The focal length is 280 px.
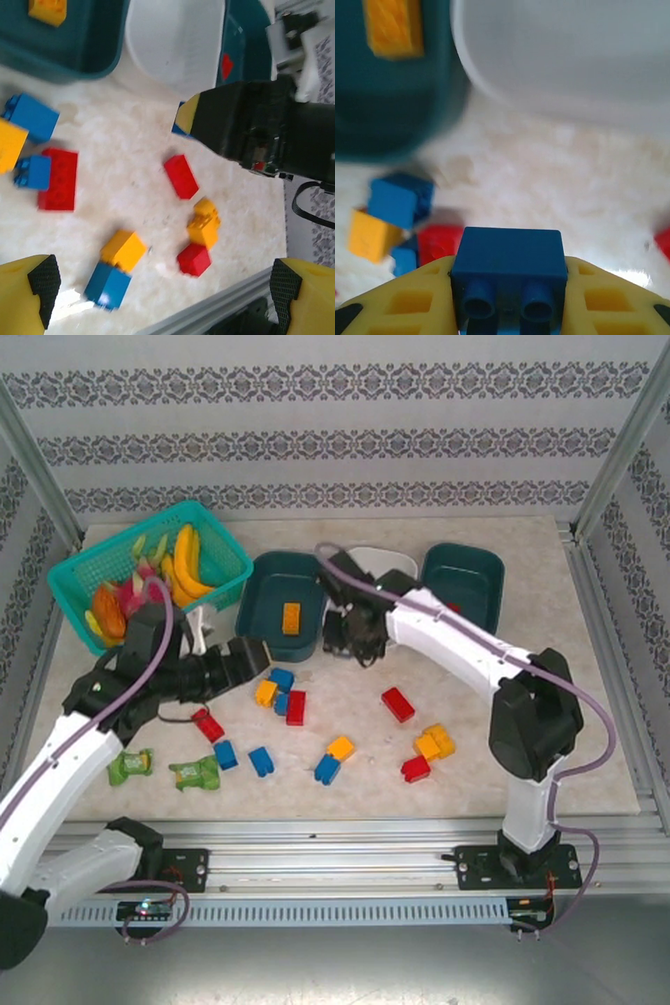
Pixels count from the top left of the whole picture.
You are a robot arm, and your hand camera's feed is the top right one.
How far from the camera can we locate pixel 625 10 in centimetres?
17.7

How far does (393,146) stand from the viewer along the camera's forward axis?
0.18 meters

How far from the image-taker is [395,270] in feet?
0.72

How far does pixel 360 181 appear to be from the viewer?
25.2 centimetres

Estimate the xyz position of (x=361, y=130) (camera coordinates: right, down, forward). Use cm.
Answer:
(-12.2, -3.2, 24.0)

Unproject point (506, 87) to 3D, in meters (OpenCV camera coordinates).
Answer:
(0.002, -0.044, 0.150)

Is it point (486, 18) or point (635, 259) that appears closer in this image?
point (486, 18)

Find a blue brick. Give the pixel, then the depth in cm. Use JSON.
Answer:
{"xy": [509, 269], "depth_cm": 7.1}

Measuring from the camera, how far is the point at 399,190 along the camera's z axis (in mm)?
206

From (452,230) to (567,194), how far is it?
0.314 feet

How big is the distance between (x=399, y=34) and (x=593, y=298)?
202 mm

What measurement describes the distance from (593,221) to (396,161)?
14.5 cm

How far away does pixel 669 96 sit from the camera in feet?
0.58

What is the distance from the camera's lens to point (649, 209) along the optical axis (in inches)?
7.66

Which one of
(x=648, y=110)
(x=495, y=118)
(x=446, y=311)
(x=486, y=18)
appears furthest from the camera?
(x=495, y=118)

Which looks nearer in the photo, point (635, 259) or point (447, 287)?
point (447, 287)

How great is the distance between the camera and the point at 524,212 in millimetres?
218

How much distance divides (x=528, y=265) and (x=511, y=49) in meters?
0.16
